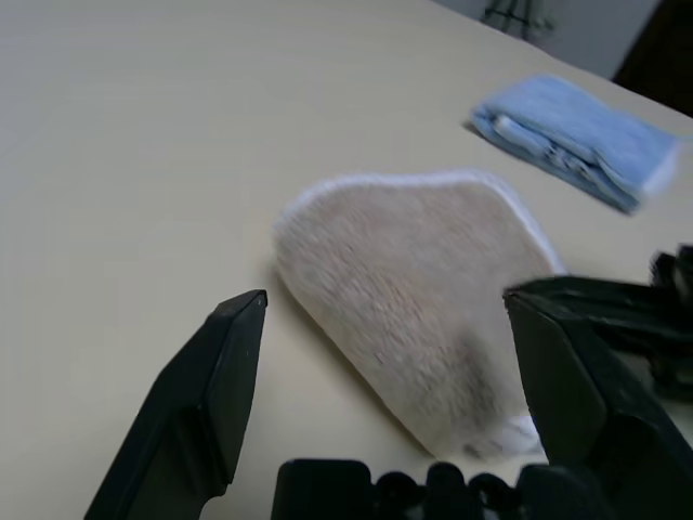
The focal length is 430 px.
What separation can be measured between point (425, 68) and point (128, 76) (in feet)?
1.06

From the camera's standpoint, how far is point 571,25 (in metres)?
1.93

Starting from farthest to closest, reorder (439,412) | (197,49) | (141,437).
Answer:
(197,49) > (439,412) > (141,437)

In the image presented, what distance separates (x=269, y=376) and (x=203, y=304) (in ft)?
0.17

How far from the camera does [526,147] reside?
1.209 ft

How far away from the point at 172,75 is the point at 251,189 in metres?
0.18

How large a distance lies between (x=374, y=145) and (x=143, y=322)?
23.0 centimetres

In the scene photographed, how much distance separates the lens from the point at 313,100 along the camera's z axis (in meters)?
0.39

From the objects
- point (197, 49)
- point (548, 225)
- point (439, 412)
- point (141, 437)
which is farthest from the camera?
point (197, 49)

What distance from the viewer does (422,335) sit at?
0.17 metres

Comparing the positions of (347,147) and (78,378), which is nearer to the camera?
(78,378)

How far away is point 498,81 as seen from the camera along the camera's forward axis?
0.52 metres

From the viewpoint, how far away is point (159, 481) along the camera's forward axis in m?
0.07

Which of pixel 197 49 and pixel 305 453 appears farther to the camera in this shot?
pixel 197 49

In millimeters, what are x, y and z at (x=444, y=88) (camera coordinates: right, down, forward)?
(109, -194, 472)

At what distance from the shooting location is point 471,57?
22.42 inches

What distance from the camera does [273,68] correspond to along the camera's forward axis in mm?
427

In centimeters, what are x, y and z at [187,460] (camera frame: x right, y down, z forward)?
(-2.8, 3.5, 7.5)

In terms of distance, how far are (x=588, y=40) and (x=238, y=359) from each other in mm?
2384

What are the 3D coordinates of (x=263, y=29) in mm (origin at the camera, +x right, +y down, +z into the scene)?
(-97, -276, 500)

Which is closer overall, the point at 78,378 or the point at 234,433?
the point at 234,433

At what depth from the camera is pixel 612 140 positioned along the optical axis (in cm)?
34.7

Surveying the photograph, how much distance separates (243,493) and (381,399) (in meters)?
0.07
